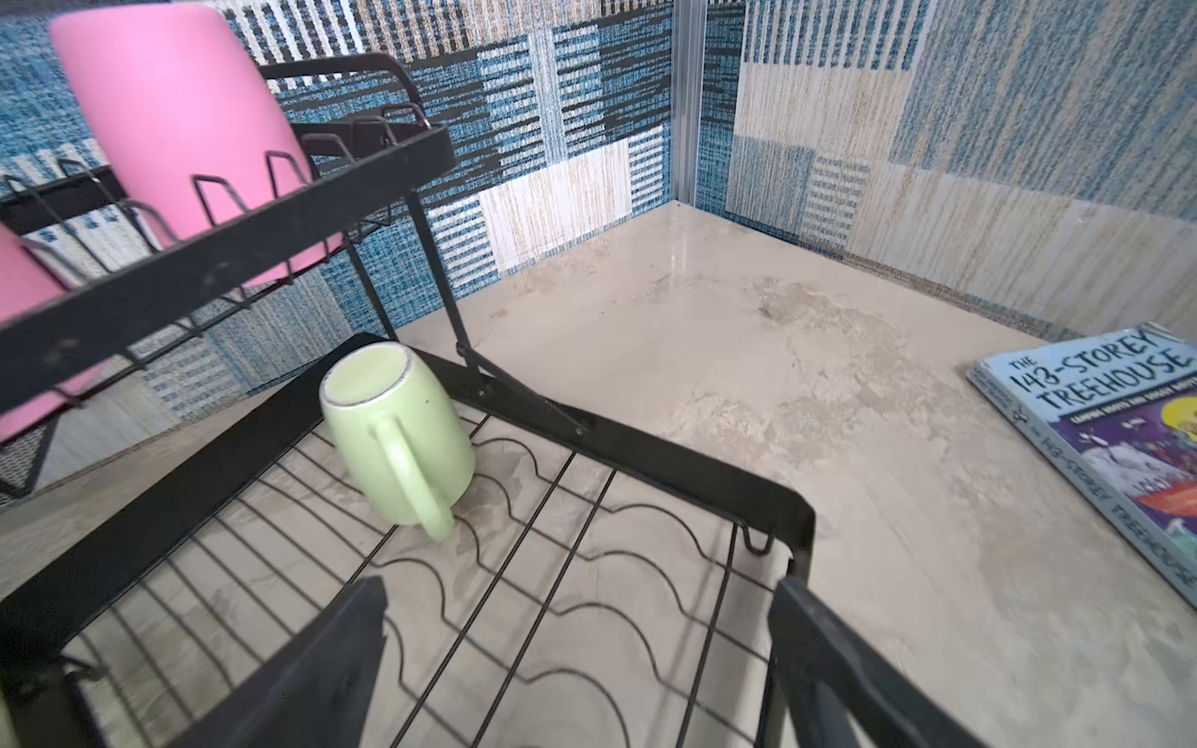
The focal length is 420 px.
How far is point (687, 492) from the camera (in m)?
0.297
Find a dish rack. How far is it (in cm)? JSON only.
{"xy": [550, 632], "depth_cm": 25.6}
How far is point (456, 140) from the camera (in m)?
0.507
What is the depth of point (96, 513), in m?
0.380
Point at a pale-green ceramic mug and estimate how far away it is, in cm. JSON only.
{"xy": [401, 440], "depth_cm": 25.0}
